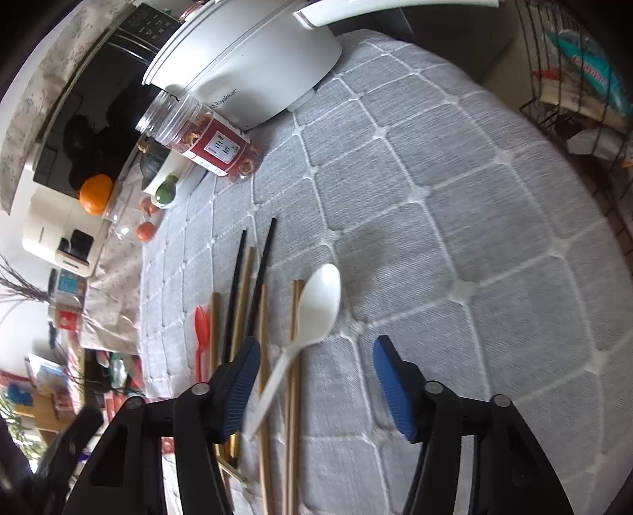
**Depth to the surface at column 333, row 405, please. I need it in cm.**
14.5 centimetres.

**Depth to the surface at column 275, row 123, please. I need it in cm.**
25.4 centimetres.

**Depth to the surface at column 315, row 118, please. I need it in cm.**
21.8 centimetres.

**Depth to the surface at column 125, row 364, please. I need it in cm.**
68.4 centimetres.

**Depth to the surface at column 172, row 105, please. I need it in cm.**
18.3 centimetres.

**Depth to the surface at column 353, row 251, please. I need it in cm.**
16.4 centimetres.

